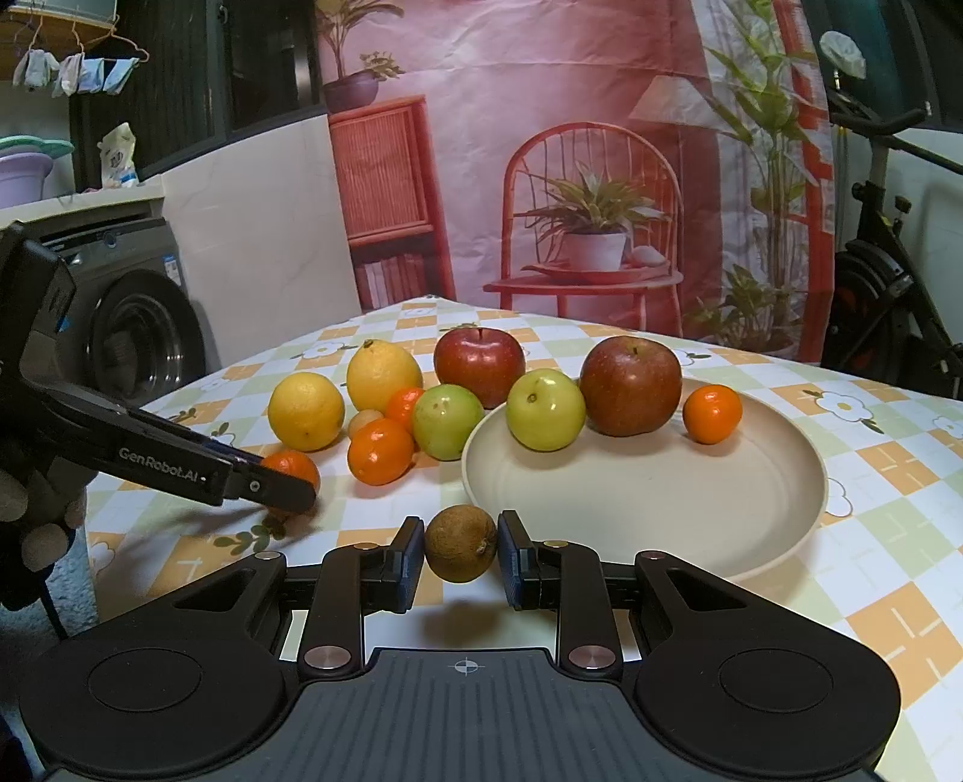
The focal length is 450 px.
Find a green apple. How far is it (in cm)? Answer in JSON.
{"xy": [546, 403], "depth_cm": 24.8}
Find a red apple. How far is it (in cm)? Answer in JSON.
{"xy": [630, 381], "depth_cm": 24.1}
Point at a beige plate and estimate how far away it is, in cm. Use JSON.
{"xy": [733, 506], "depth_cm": 19.6}
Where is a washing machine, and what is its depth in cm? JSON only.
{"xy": [132, 340], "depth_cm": 104.1}
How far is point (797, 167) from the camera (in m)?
0.744
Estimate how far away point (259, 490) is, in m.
0.195
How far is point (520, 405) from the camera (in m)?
0.256
